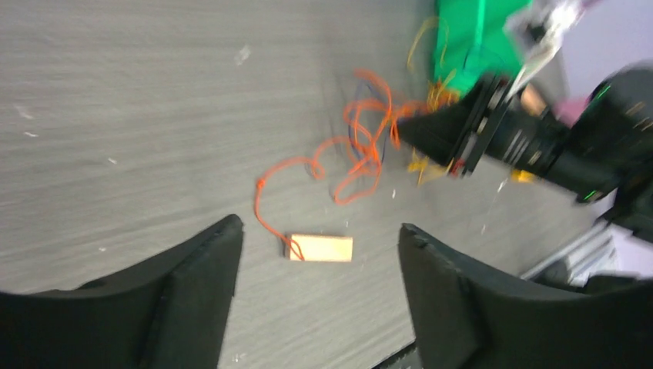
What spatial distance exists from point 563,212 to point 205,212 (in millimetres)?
665

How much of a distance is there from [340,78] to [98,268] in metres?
0.314

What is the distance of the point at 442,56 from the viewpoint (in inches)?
18.40

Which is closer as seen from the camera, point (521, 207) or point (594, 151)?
point (594, 151)

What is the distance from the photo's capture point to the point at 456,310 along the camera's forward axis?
0.084 metres

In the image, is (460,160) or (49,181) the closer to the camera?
(49,181)

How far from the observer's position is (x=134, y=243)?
0.925 ft

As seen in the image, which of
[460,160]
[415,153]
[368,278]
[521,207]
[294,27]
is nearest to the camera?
[460,160]

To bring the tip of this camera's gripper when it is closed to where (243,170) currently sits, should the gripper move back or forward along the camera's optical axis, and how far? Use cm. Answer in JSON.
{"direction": "forward", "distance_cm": 18.5}

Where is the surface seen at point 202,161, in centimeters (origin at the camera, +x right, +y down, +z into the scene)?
(-11.8, -2.3, 31.5)

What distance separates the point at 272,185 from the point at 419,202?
21.1 cm

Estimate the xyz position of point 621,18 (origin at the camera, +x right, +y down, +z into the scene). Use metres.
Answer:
(0.561, -0.318, 0.628)

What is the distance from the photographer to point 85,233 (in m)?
0.265

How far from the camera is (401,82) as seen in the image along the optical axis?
45.2 centimetres

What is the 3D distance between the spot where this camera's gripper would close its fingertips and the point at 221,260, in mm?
47

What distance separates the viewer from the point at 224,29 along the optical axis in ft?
1.097

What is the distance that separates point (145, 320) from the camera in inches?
2.69

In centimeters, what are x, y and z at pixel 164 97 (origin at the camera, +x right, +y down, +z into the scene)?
(-14.8, -8.1, 30.2)

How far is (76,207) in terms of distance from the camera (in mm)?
264

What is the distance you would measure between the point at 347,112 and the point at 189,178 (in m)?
0.198

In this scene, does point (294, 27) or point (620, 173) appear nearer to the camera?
point (620, 173)

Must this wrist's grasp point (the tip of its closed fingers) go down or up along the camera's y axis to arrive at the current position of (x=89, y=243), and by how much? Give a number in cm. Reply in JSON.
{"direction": "down", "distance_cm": 2.8}

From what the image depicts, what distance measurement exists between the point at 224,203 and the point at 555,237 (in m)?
0.614

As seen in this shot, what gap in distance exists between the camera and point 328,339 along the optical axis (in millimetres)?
367

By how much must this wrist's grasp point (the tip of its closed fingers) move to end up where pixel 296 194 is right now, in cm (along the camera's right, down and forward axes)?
(-2.9, -0.8, 21.2)

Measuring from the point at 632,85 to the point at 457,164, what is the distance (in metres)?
0.141

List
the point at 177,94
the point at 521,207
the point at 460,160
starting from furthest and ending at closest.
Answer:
the point at 521,207
the point at 460,160
the point at 177,94
